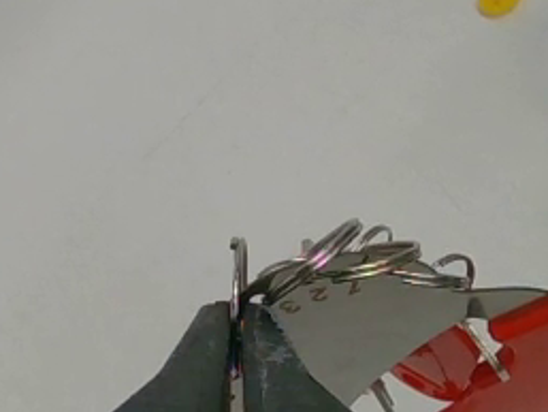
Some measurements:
Which of point x=438, y=331 and point x=476, y=50 is at the greater distance from the camera? Tell me briefly.

Point x=476, y=50.

i need the depth for point x=301, y=156
Tell me briefly.

It's roughly 46.4 centimeters from the lens.

Is point x=374, y=173 nearer than 30 centimeters to the camera or not? Yes or no?

No.

Compare the depth of point x=135, y=186 and point x=517, y=139; which is closer to the camera? Tell me briefly.

Pretty sure it's point x=517, y=139.

What's the distance from my viewpoint to point x=175, y=291? Tell me briefly.

It's 45.7 centimeters away.

